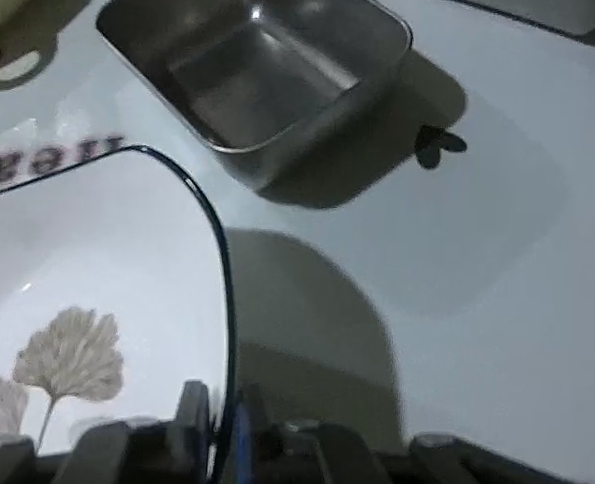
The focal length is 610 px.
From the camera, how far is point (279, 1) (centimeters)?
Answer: 29.8 cm.
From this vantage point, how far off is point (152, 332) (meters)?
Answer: 0.174 m.
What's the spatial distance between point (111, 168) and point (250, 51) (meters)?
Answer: 0.149 m.
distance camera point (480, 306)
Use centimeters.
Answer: 22.9 cm.
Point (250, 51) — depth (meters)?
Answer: 0.306 m.
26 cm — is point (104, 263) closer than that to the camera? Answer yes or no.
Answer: Yes.
